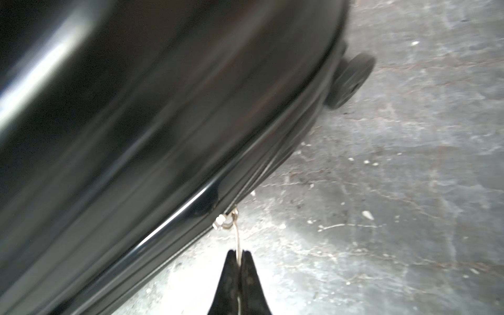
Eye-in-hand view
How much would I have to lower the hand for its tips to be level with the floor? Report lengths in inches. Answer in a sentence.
The drop is 3.5 inches.
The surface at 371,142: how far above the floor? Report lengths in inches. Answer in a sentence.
Its height is 0.0 inches.
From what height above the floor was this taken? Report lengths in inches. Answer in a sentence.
It's 7.5 inches up.
